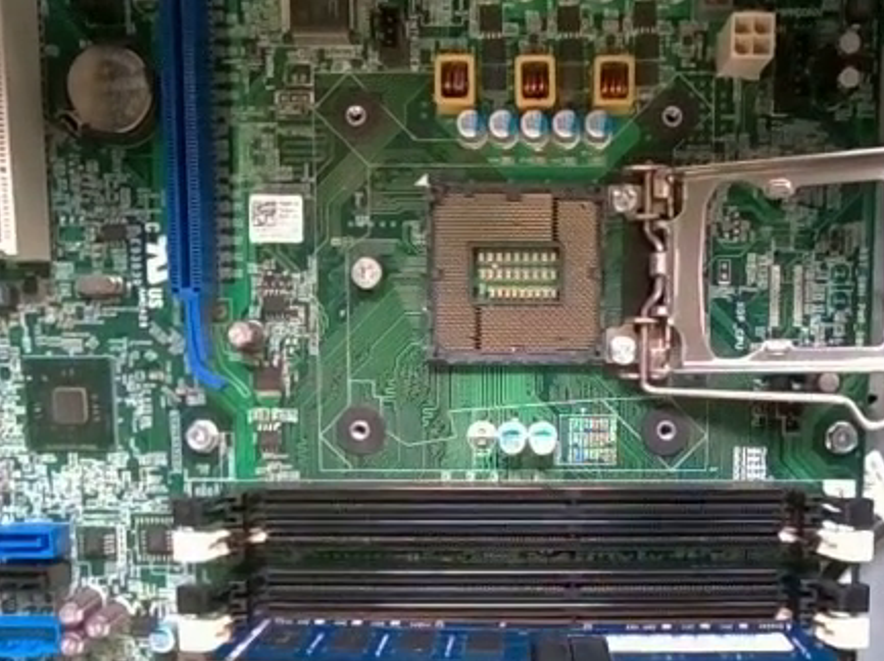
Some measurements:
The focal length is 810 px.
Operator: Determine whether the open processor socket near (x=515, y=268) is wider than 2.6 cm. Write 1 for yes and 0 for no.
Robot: 1
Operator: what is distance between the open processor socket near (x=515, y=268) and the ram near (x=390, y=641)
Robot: About 9.3 cm
